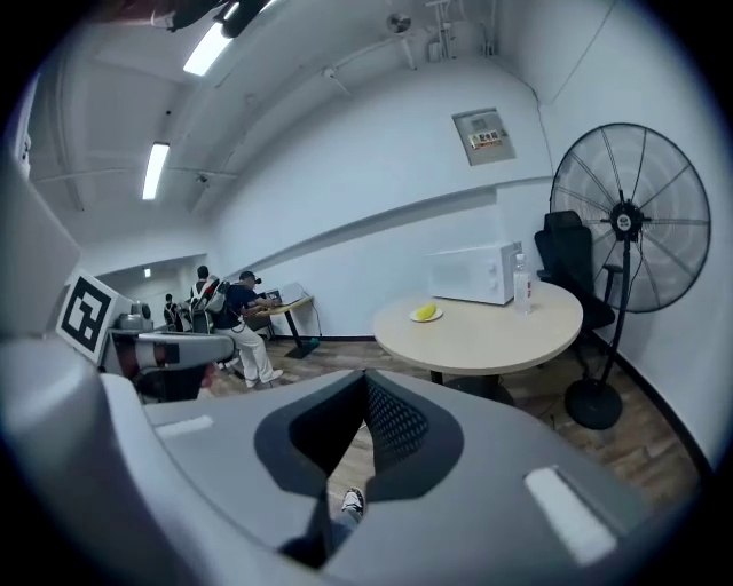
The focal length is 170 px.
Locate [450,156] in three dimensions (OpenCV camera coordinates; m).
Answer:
(0.756, -1.176, 1.242)

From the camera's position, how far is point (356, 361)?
1.836 m

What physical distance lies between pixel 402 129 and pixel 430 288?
5.232ft

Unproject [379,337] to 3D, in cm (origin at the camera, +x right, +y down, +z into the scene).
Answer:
(5.5, 21.2, 70.5)

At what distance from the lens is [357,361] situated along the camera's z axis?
1830 millimetres

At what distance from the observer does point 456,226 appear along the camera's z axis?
1.522m

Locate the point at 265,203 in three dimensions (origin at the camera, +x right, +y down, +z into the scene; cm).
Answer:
(-154.8, -127.6, 226.1)

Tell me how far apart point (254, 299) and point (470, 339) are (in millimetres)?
2015

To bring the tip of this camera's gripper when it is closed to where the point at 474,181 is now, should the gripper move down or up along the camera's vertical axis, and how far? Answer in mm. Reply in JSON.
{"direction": "up", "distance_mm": 972}

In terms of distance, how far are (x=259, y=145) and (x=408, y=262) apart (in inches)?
110.65

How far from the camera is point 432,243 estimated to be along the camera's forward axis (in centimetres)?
165.6

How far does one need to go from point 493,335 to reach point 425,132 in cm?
181.2

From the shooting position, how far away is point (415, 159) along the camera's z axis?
1378 mm

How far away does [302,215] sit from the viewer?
202.6 centimetres

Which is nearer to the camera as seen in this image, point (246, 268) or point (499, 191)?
point (499, 191)

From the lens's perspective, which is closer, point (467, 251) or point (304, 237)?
point (467, 251)

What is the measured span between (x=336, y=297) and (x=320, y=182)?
145.4 cm

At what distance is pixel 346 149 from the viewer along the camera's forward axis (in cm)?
160.4

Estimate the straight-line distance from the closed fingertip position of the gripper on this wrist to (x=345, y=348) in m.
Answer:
2.229

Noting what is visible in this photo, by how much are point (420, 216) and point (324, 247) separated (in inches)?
48.95

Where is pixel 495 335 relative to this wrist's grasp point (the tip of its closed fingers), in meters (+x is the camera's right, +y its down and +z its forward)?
(0.422, 0.106, 0.363)

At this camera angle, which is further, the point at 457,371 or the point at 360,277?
the point at 360,277

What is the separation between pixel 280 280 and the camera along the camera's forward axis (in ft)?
8.806

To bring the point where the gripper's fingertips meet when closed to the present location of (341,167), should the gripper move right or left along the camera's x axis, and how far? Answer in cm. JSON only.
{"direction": "left", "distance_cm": 26.7}

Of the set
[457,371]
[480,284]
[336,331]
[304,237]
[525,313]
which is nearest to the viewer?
[457,371]

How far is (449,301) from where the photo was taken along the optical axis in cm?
87.7

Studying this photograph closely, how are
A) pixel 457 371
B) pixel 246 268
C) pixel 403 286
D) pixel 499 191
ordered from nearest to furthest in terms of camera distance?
pixel 457 371 → pixel 499 191 → pixel 403 286 → pixel 246 268
